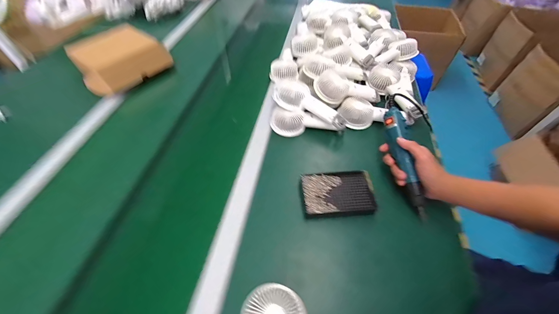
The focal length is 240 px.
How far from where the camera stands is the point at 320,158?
1.816 feet

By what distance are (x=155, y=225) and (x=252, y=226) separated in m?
0.265

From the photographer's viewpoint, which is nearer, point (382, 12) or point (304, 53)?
point (304, 53)

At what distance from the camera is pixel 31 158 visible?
0.764m

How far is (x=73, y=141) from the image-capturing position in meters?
0.569

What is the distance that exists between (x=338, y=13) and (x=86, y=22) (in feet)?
4.987

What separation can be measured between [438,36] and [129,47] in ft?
5.427

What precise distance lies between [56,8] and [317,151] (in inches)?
71.62

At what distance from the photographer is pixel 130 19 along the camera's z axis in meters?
1.033

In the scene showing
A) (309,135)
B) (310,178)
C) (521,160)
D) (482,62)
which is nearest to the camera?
(310,178)

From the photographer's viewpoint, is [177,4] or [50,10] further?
[50,10]

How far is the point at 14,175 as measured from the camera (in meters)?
0.725

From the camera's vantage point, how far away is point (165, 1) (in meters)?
0.961

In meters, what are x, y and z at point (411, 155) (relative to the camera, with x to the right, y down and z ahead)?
(0.250, -0.004, 0.449)

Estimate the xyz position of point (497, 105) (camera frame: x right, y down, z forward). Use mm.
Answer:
(1414, -338, 1535)

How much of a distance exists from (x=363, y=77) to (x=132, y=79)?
0.657 m

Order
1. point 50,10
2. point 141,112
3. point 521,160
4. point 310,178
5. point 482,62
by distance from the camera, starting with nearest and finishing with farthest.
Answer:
point 310,178
point 141,112
point 521,160
point 50,10
point 482,62

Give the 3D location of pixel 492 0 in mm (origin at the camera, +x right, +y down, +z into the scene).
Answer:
(1466, -1081, 1625)

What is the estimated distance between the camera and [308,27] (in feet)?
2.655

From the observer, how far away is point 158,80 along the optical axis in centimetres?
73.5

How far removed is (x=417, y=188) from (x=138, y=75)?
2.530ft

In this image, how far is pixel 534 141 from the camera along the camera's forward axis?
1039 millimetres

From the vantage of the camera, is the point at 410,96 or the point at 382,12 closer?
the point at 410,96
